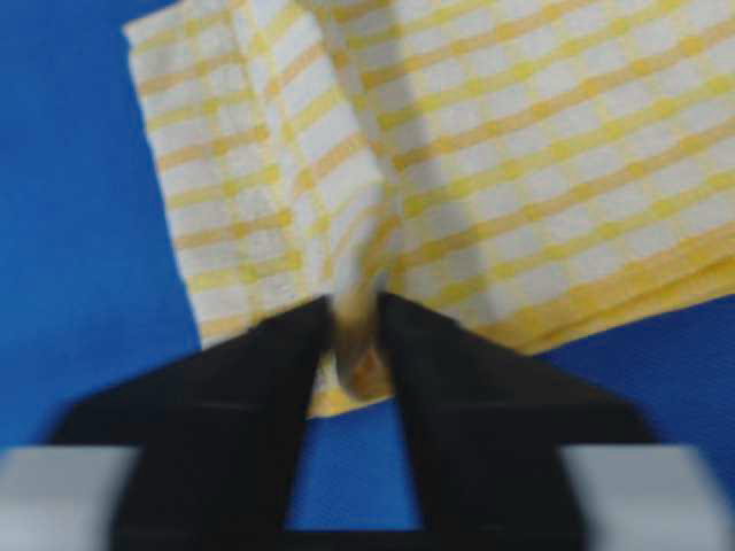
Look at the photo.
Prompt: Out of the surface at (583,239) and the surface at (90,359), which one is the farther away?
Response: The surface at (90,359)

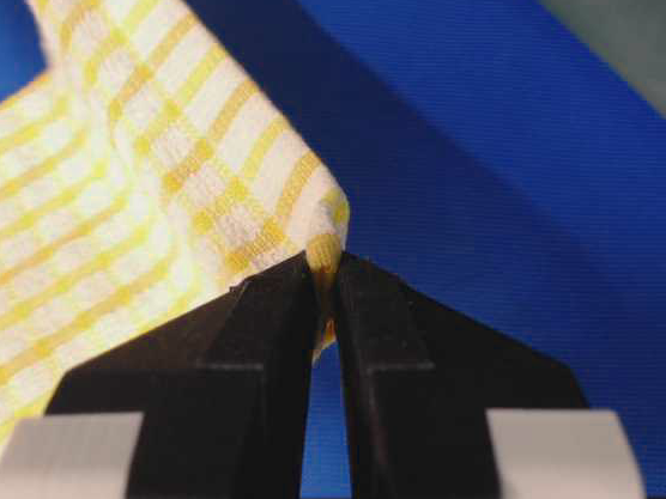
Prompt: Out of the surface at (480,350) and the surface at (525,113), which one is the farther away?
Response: The surface at (525,113)

